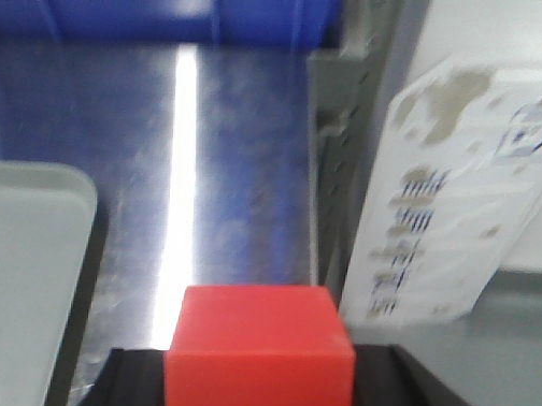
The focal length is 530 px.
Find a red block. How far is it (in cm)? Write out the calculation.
Position in the image: (260, 357)
Edges: (166, 396), (351, 396)
Apparent size = 351 - 166 = 185 px
Actual size: about 3.2 cm
Depth = focal length * actual size / apparent size = 530 * 3.2 / 185 = 9.2 cm
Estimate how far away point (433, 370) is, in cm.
109.4
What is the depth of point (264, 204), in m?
0.351
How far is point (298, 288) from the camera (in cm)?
11.8
